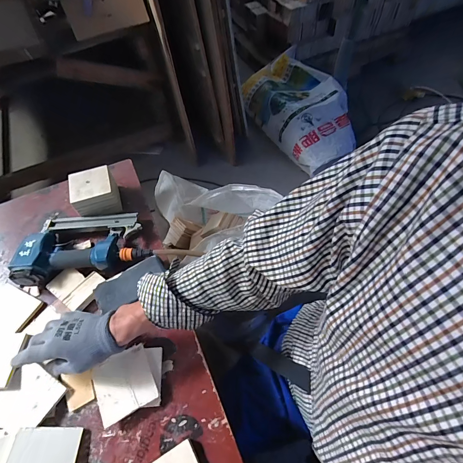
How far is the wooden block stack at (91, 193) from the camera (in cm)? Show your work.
Edge pixels: (68, 190), (118, 190)
Actual size ~ 11.7 cm
Apparent size = 118 - 68 = 50 px
Focal length ~ 290 px
Depth = focal length * actual size / apparent size = 290 * 11.7 / 50 = 67.9 cm
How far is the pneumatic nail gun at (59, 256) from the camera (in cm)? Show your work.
Edge pixels: (10, 261), (140, 227)
Actual size ~ 28.4 cm
Apparent size = sqrt((140 - 10)**2 + (261 - 227)**2) = 134 px
Depth = focal length * actual size / apparent size = 290 * 28.4 / 134 = 61.5 cm
